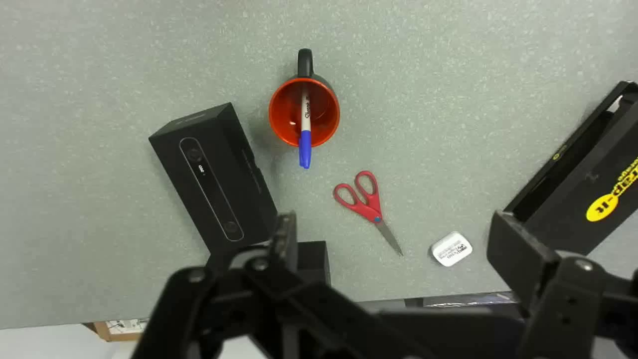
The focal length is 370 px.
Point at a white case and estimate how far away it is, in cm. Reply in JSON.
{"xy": [450, 249], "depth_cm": 61.8}
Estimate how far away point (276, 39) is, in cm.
49.5
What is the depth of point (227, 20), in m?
0.486
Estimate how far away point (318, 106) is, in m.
0.523
